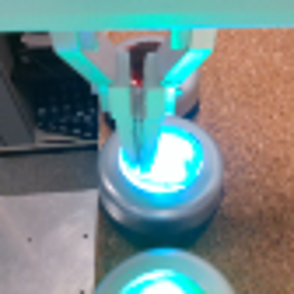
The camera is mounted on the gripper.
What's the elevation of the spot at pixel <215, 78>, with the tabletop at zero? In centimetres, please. 0.0 centimeters
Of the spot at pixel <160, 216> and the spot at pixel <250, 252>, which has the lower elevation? the spot at pixel <250, 252>
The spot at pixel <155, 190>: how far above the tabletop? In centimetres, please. 4.1 centimeters
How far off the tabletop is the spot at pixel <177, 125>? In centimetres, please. 4.2 centimeters
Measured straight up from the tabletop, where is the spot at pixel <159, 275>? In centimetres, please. 3.8 centimeters
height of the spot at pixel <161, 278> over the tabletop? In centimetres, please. 3.8 centimeters
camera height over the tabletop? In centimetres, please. 19.3 centimeters
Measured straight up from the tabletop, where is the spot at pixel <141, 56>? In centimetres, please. 4.1 centimeters
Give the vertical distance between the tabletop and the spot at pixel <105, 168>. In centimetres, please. 3.9 centimeters
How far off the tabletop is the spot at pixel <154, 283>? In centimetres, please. 3.8 centimeters
